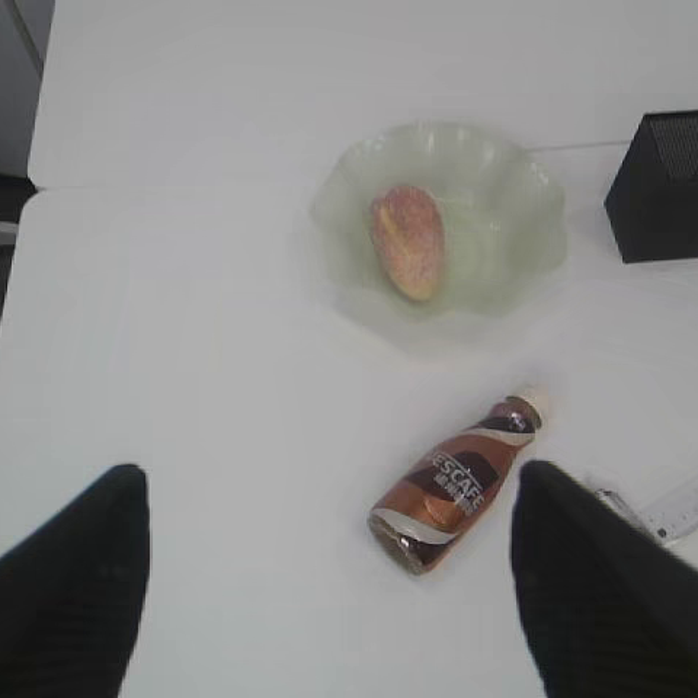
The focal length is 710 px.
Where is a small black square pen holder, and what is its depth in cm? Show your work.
Pixel: (675, 214)
Endpoints: (676, 113), (687, 256)
Span in pixels = sqrt((687 - 676)^2 + (256 - 113)^2) = 143 px
Actual span: about 12.6 cm
Depth = focal length * actual span / span in pixels = 710 * 12.6 / 143 = 62.6 cm
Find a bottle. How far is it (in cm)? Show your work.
Pixel: (450, 487)
Endpoints: (387, 552), (542, 397)
Span in pixels = sqrt((542 - 387)^2 + (552 - 397)^2) = 219 px
Actual span: about 16.3 cm
Depth = focal length * actual span / span in pixels = 710 * 16.3 / 219 = 52.8 cm
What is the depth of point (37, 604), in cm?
7.8
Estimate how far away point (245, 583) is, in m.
0.526
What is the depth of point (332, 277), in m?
0.594
